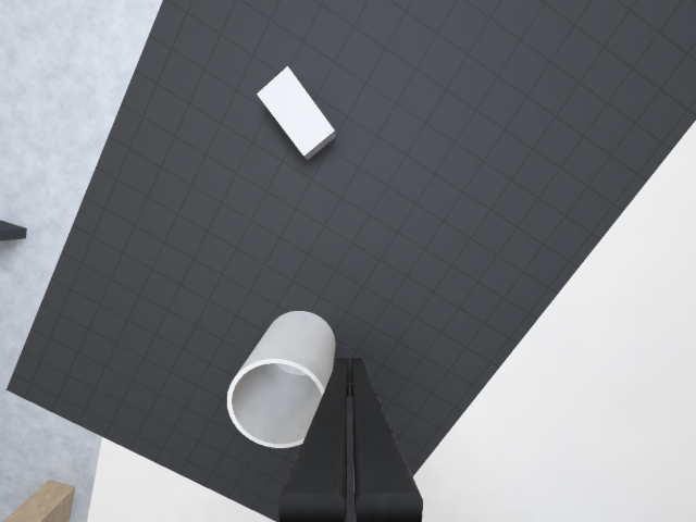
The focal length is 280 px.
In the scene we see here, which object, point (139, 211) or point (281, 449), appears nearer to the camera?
point (139, 211)

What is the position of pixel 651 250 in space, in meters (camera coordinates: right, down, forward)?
(0.267, -0.009, 0.243)

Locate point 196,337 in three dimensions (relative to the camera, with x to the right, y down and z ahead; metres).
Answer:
(-0.145, 0.073, 0.264)

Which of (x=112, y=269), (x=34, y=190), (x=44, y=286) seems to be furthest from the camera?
(x=44, y=286)

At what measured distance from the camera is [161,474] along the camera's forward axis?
0.30 meters

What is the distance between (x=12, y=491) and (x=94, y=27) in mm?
2148

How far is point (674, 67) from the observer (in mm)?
215

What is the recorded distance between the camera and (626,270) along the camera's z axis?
0.25 m

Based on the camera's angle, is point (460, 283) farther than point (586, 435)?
No

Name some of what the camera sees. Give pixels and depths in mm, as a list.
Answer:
- block (297, 113): 208 mm
- mug (280, 388): 241 mm

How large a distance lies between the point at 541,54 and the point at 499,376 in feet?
0.91

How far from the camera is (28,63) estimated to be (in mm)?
1002

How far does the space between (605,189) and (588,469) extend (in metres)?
0.28

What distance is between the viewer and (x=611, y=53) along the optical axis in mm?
213

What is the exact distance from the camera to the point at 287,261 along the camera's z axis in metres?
0.25

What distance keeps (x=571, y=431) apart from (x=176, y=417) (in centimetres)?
40.0

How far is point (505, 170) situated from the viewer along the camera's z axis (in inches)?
9.09

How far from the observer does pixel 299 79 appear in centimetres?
22.0
